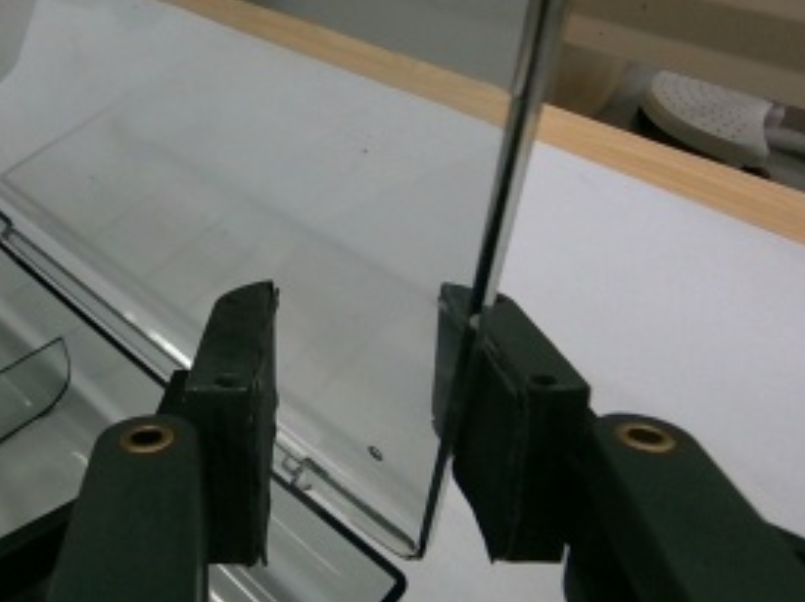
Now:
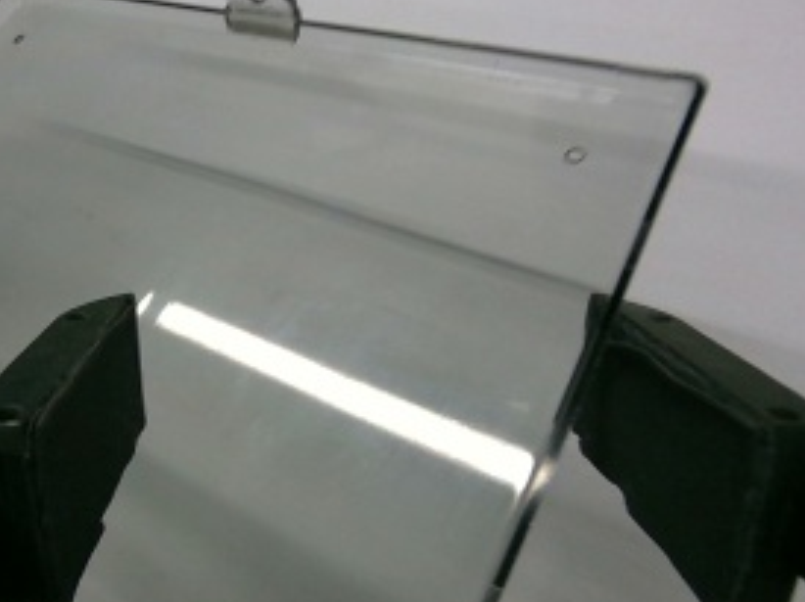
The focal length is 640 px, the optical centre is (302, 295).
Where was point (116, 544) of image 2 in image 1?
hidden
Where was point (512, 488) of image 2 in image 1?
hidden
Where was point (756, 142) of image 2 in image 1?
[686, 314]
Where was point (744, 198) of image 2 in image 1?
[674, 342]
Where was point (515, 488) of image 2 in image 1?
hidden
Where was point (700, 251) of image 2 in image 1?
[642, 363]
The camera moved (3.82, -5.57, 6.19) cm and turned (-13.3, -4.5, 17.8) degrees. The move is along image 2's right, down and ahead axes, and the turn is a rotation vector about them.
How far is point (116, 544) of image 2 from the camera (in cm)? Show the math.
In image 1: hidden, so can't triangulate
Depth by eye ≈ 13.9 cm
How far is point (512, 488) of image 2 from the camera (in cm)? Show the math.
In image 1: hidden, so can't triangulate
Depth by eye ≈ 12.6 cm
